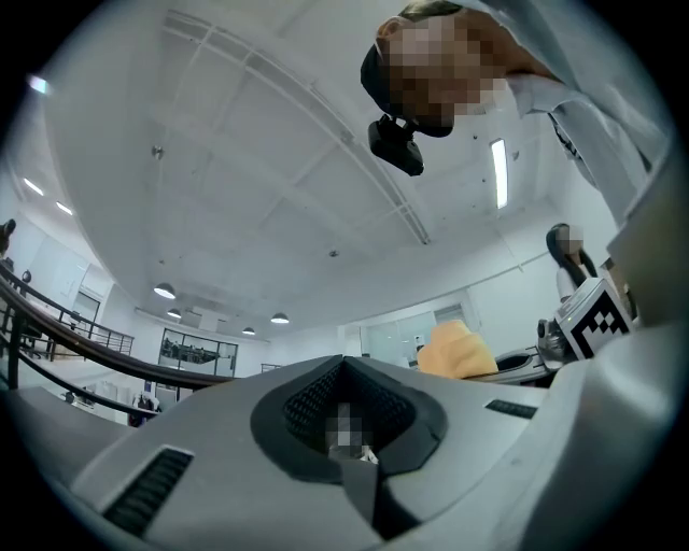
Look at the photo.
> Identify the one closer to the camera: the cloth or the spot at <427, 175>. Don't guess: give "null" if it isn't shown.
the cloth
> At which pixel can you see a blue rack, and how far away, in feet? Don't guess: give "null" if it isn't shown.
null
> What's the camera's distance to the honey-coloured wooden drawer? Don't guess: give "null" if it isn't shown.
null
